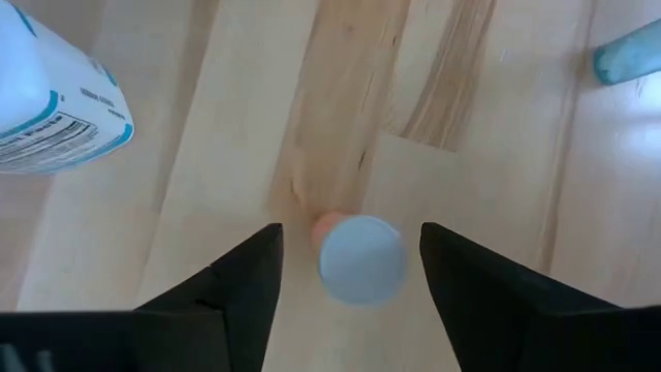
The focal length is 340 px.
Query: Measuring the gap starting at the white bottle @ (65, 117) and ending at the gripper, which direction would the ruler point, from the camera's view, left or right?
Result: Right.
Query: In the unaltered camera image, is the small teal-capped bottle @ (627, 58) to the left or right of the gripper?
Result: Right.
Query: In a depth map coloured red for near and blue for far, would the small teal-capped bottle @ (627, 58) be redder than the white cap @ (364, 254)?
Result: No.
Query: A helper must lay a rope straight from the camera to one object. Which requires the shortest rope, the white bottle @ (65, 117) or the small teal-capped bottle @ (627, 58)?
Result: The white bottle.
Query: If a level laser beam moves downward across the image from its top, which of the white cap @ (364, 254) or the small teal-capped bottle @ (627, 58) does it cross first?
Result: The small teal-capped bottle.
